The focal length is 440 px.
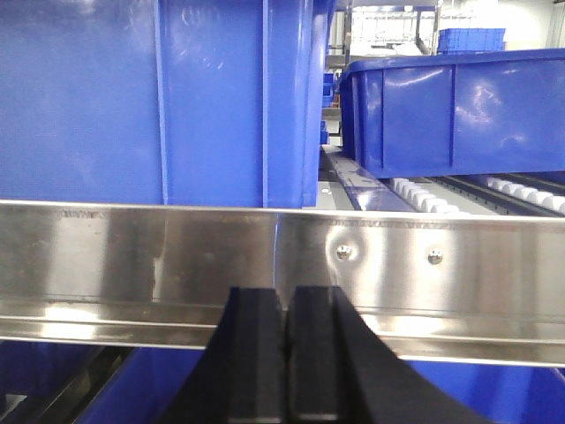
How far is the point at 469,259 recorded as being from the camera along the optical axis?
11.00 inches

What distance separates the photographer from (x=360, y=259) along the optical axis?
0.282m

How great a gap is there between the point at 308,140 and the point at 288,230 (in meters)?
0.069

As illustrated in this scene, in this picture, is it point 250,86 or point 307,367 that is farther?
point 250,86

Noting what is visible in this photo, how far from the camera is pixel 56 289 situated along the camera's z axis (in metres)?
0.290

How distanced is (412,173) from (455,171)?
64 mm

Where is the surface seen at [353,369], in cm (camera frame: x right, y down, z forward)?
(1.3, 3.0, 7.8)

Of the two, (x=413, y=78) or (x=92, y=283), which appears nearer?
(x=92, y=283)

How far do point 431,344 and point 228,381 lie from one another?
0.248 m

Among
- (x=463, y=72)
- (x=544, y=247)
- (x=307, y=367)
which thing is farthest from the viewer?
(x=463, y=72)

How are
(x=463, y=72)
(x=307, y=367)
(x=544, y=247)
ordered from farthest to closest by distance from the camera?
(x=463, y=72) → (x=544, y=247) → (x=307, y=367)

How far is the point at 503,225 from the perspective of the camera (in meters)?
0.273

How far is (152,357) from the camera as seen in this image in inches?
33.37

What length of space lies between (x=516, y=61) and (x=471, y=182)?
0.208 m

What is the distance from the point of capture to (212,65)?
28.1 cm

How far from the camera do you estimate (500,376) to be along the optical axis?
0.808m

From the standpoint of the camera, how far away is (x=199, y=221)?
11.06 inches

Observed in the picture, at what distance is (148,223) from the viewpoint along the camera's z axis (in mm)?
283

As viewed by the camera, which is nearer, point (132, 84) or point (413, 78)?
point (132, 84)

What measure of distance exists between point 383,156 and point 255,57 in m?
0.427

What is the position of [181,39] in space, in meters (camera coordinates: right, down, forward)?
(-0.064, -0.100, 0.278)

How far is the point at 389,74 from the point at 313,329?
0.607m

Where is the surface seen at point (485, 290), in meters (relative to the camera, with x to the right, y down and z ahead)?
(0.131, 0.060, 0.284)
